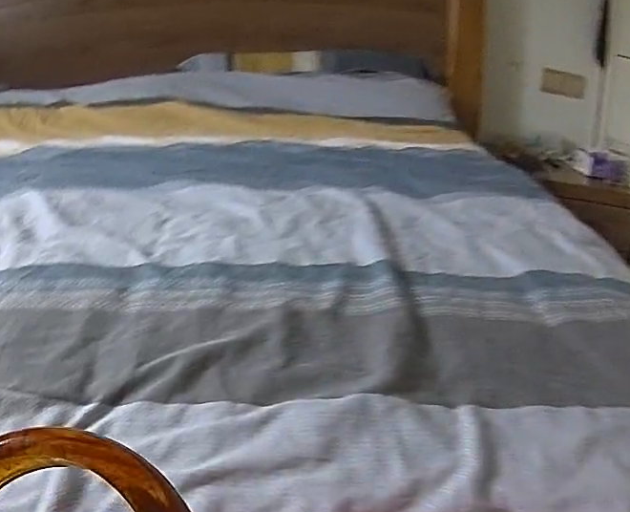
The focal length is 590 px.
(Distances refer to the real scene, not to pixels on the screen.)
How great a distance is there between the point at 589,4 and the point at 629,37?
0.202 meters

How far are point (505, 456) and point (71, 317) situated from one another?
1.426ft

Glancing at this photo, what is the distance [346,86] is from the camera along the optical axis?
5.216 ft

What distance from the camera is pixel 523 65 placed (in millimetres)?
1877

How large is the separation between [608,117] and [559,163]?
12.32 inches

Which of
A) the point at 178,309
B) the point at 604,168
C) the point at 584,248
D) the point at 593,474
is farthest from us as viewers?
the point at 604,168

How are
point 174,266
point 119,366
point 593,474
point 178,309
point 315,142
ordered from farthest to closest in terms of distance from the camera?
point 315,142
point 174,266
point 178,309
point 119,366
point 593,474

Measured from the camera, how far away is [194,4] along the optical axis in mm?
1704

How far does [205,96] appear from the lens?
1511 mm

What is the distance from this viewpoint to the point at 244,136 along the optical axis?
133.7 centimetres

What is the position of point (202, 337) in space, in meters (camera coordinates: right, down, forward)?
(-0.105, 0.076, 0.542)

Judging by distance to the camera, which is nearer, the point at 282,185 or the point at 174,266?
the point at 174,266

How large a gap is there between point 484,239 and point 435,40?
1.176 meters

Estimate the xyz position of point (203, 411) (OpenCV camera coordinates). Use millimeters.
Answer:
(-86, 121, 444)

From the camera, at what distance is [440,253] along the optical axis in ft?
2.526

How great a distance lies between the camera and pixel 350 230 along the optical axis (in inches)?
31.96

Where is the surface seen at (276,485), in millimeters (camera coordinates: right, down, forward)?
(-23, 154, 376)

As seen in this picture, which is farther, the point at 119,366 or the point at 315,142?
the point at 315,142

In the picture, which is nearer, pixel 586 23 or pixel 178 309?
pixel 178 309

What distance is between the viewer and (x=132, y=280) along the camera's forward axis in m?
0.649

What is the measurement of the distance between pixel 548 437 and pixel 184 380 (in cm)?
30.8

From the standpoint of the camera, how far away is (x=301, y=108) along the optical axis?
5.004 ft

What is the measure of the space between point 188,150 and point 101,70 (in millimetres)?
771
